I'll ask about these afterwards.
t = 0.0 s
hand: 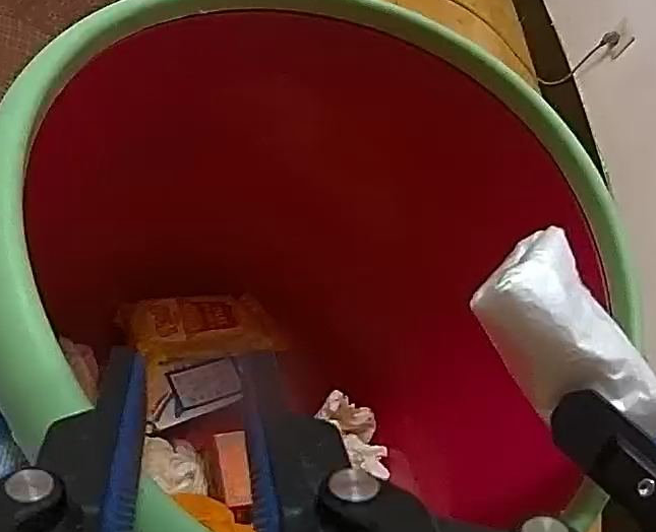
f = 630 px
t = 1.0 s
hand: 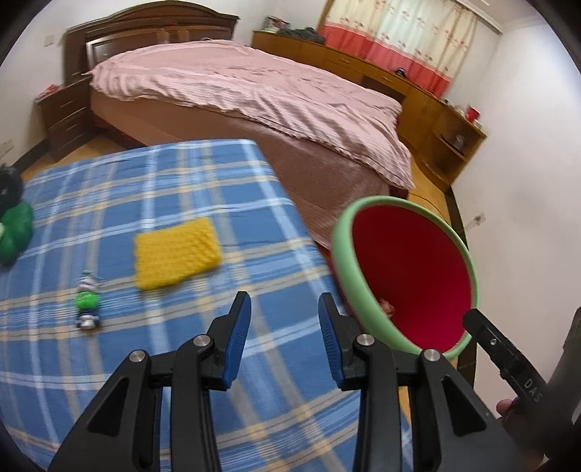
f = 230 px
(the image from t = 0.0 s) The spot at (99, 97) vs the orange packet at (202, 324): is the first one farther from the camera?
nope

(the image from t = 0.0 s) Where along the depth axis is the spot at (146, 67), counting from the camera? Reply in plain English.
21.5 cm from the camera.

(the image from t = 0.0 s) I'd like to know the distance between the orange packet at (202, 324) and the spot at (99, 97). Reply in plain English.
20.5 cm

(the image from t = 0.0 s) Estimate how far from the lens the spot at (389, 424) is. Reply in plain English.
I'd say 35.8 cm.

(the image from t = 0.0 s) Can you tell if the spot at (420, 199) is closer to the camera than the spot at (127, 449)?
nope

